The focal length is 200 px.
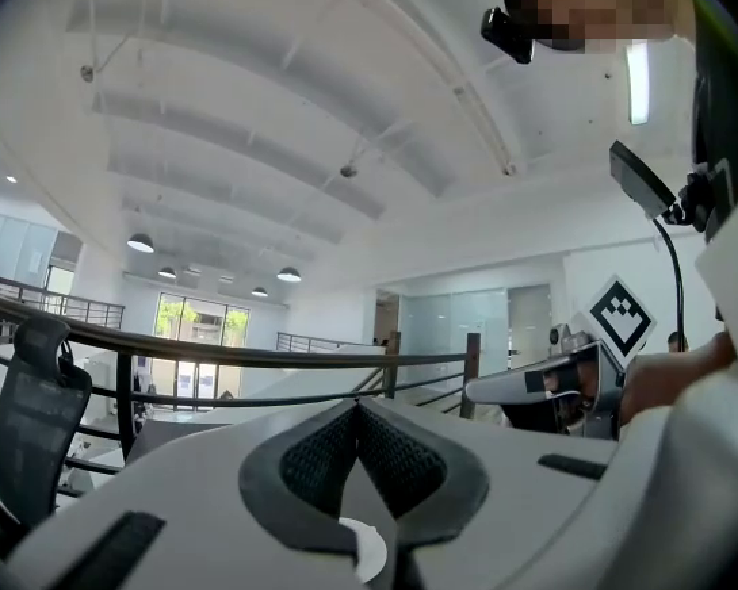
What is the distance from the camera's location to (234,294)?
608.1cm

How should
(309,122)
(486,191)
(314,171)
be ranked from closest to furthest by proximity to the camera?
(309,122), (486,191), (314,171)

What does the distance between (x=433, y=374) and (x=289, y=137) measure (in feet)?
18.67

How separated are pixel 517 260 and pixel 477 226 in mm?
778

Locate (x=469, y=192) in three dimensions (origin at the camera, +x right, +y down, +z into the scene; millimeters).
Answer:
(1605, -1629, 2922)

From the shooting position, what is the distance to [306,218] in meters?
4.61

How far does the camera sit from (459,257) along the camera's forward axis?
2.93 m

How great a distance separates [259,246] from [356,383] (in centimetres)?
458.5

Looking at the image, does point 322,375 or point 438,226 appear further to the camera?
point 438,226

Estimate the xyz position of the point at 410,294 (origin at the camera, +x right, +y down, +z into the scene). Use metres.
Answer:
(1.131, -0.018, 5.470)

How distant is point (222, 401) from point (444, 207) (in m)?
3.71

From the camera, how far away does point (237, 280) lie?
6141 millimetres

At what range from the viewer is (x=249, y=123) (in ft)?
7.12

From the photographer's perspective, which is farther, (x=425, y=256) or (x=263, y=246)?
(x=263, y=246)

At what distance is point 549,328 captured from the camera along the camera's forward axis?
10.982ft

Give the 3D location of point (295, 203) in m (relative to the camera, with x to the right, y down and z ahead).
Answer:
(-1.557, -1.980, 4.050)

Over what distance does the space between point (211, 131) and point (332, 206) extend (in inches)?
102.81

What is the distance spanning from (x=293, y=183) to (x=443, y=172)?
8.740 ft

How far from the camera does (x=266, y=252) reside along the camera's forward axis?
18.635ft

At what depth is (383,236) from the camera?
4.16m

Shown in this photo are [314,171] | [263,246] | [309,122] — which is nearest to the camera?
[309,122]

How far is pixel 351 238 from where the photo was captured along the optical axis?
493.5 cm
